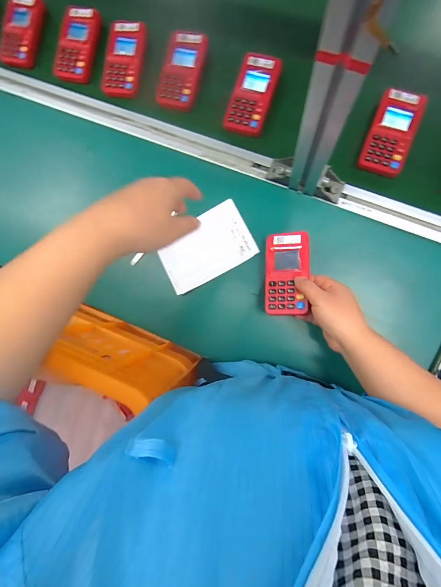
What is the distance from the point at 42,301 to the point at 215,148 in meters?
0.391

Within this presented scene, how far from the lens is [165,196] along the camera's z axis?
269 mm

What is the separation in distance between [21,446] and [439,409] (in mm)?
365

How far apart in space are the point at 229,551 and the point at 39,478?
139 mm

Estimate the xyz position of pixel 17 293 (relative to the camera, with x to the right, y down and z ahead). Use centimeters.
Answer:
(-14.4, 0.0, 21.3)

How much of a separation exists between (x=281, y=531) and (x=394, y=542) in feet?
0.180

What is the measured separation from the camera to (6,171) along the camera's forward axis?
577 mm

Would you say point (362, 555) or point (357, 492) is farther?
point (357, 492)

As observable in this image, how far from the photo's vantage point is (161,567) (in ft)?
0.481

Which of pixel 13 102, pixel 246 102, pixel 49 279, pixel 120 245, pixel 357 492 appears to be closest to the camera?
pixel 357 492

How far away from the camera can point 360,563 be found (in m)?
0.141

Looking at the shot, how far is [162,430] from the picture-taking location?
0.689 ft

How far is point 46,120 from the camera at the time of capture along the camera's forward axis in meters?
0.547

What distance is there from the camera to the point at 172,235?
0.284 meters

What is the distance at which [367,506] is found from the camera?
0.165m

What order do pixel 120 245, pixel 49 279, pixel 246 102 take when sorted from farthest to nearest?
pixel 246 102
pixel 120 245
pixel 49 279

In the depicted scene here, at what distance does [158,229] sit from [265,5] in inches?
29.31

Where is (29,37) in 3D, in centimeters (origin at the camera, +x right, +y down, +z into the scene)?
(-33.5, -44.9, 52.5)

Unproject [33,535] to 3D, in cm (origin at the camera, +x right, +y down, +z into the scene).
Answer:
(-9.2, 11.8, 14.6)

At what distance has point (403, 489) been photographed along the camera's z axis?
0.169m

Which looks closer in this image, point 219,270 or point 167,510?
point 167,510

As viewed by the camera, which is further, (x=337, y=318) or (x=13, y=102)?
(x=13, y=102)

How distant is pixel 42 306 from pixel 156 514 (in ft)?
0.534
